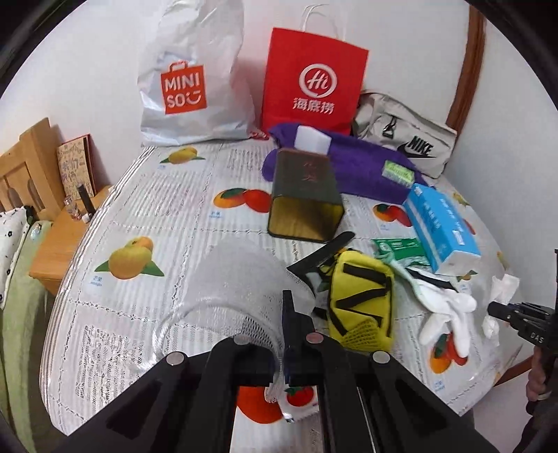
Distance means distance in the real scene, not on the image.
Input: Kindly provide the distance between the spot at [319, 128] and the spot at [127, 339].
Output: about 54.1 centimetres
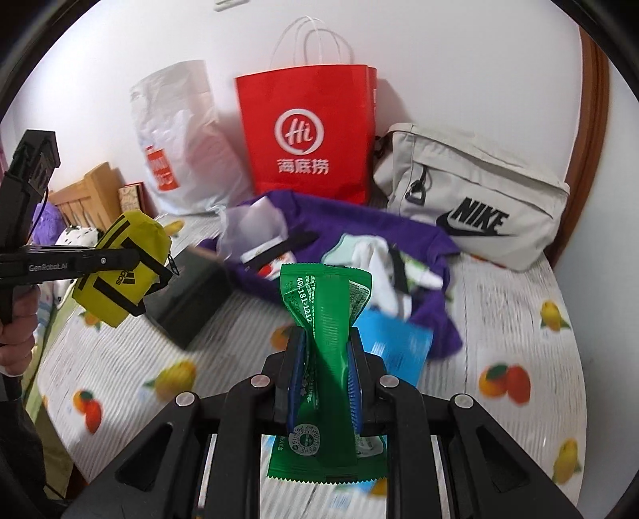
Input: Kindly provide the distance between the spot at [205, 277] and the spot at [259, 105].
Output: about 30.3 centimetres
